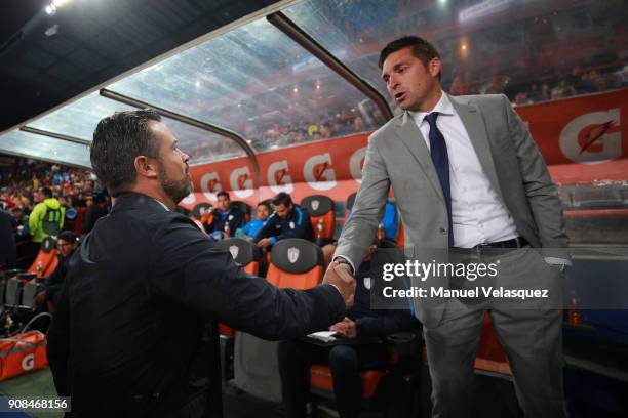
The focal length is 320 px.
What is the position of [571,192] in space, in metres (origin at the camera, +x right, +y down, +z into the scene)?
(3.02, -0.20, 3.74)

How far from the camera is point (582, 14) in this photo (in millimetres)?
2762

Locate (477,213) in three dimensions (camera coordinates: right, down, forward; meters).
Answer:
(0.69, 0.02, 1.33)

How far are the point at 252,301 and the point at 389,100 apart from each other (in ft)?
14.3

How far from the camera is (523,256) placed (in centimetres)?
128

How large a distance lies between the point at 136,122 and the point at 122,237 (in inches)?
17.3

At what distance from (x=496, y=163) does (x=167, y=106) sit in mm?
5047

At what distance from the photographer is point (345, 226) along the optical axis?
155 centimetres

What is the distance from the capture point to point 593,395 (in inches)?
76.2

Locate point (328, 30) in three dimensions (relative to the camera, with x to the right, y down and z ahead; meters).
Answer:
(0.14, -1.72, 3.06)

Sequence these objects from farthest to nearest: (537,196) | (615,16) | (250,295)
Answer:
(615,16) > (537,196) > (250,295)

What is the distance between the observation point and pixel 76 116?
17.8 feet

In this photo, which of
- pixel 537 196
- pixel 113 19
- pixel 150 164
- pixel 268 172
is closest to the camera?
pixel 150 164

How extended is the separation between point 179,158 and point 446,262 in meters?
1.14

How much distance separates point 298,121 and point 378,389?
169 inches

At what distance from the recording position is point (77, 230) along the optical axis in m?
8.16

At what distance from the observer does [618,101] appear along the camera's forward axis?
3451 mm

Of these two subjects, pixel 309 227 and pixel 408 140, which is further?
pixel 309 227

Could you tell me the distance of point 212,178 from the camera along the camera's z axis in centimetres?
780

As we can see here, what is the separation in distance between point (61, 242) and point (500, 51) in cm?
617

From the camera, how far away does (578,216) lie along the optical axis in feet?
12.0

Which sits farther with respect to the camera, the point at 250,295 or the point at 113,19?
the point at 113,19

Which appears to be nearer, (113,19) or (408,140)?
(408,140)
